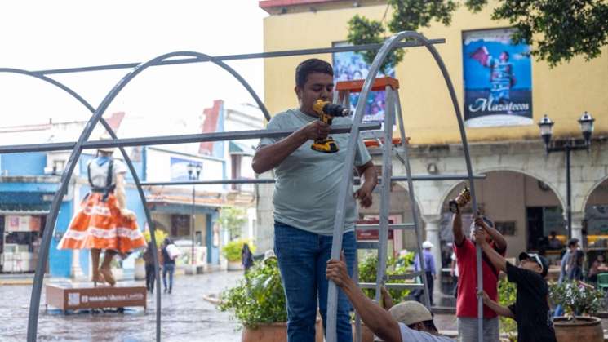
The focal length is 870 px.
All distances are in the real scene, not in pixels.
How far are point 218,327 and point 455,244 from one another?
7.88 metres

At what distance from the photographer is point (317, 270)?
4.22 m

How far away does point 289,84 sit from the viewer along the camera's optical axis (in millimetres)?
22250

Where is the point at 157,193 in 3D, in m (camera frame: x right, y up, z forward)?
(-6.32, -0.98, 37.50)

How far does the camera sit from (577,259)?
14812mm

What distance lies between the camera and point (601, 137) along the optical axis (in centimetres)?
2012

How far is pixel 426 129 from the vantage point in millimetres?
21531

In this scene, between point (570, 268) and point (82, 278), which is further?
point (82, 278)

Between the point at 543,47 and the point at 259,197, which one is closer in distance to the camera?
the point at 543,47

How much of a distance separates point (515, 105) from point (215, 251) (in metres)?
25.6

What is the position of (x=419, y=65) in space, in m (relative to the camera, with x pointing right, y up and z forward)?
(2.82, 2.58, 21.36)

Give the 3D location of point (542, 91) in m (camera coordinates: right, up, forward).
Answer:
(5.64, 1.87, 20.64)

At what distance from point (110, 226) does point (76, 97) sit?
22.8 ft

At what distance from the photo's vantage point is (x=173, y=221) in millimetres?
40844

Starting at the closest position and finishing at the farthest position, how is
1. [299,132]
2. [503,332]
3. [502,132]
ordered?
[299,132]
[503,332]
[502,132]

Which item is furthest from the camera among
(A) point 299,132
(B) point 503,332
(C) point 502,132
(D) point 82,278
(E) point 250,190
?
(E) point 250,190

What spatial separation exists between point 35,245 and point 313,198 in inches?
1251

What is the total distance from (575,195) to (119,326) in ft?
37.8

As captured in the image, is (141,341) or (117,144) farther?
(141,341)

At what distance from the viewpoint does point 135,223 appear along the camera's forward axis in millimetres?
13375

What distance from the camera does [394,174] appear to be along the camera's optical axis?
70.0ft

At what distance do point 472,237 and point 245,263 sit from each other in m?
23.0

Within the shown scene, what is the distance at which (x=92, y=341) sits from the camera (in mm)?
11656
